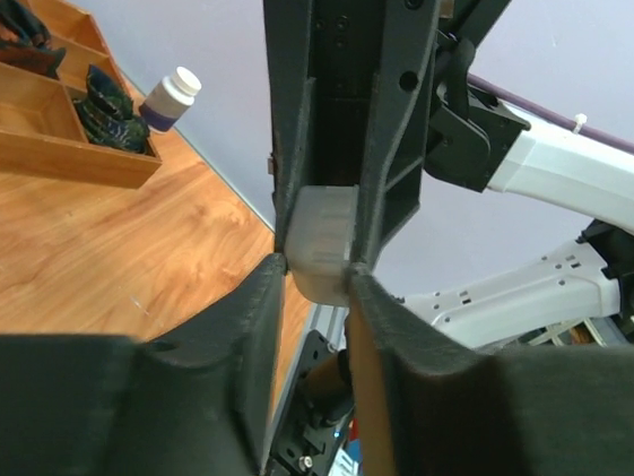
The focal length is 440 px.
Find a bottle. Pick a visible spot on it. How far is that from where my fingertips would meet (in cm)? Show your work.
Where the fingertips would meet: at (313, 269), depth ≈ 14.9 cm
Bottle: at (171, 97), depth ≈ 58.2 cm
Ahead = object depth - fingertip depth = 58.2 - 14.9 = 43.3 cm
Right of the fingertips ≈ -19.0 cm
Down from the fingertips ≈ -17.3 cm
Total distance = sqrt(ahead^2 + right^2 + down^2) = sqrt(43.3^2 + (-19.0)^2 + (-17.3)^2) = 50.4 cm
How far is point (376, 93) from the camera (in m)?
0.17
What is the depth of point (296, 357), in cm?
53.8
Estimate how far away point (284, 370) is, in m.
0.51
